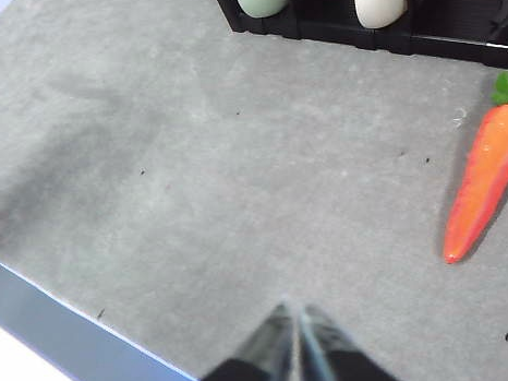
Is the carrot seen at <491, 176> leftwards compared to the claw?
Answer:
No
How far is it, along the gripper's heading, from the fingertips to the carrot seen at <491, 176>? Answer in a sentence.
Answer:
Looking down the gripper's axis, the fingertips are behind the carrot seen at <491, 176> by 25.2 centimeters.
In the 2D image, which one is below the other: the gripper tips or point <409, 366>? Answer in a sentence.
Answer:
Point <409, 366> appears below the gripper tips in the 2D image.
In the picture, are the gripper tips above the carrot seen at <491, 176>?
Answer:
No.
